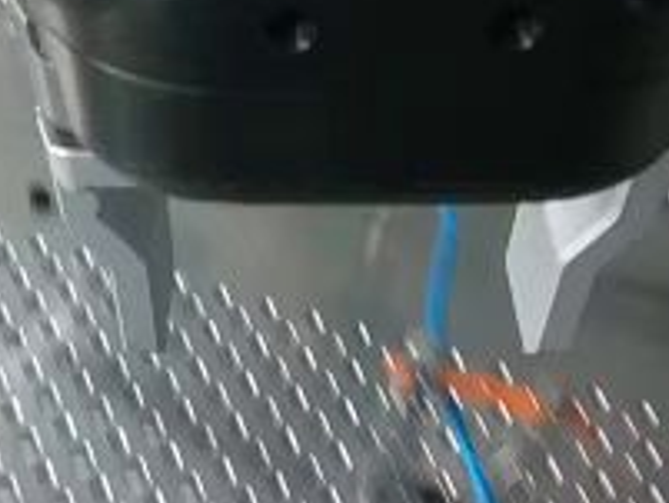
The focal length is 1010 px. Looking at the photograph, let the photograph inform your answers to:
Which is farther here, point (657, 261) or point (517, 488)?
point (657, 261)

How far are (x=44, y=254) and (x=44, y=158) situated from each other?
0.06 meters

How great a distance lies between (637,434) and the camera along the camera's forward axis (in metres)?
0.41

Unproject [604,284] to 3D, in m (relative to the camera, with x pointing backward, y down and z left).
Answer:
(-0.470, 0.015, -0.122)

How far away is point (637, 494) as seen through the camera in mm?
392

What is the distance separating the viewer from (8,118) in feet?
1.53

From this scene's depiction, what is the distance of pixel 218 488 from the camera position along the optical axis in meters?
0.35

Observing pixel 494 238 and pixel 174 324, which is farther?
pixel 494 238

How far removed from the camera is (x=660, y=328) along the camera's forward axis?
458 mm

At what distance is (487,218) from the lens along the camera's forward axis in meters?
0.49

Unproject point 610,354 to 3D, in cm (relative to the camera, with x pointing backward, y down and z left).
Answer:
(-44.1, 4.4, -11.8)

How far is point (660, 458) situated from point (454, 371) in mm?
86

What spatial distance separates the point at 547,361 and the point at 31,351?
21.2cm

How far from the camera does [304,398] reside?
392 millimetres

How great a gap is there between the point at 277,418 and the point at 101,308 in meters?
0.08

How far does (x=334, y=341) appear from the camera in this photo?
0.41m

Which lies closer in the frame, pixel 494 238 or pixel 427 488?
pixel 427 488
